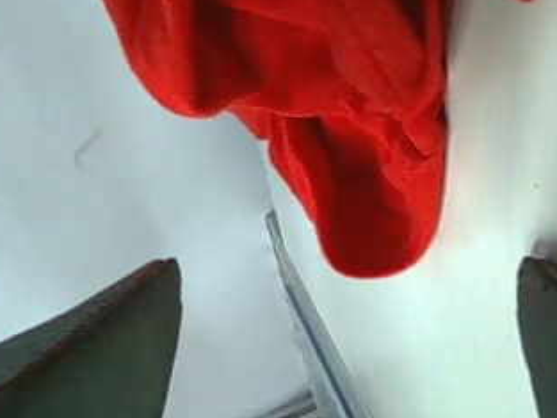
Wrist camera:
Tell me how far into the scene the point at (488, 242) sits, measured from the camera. 0.171 m
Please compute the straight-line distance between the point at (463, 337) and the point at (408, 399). 0.121 m
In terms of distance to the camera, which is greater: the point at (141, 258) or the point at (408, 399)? the point at (141, 258)
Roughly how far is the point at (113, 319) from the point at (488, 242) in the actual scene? 0.098 m
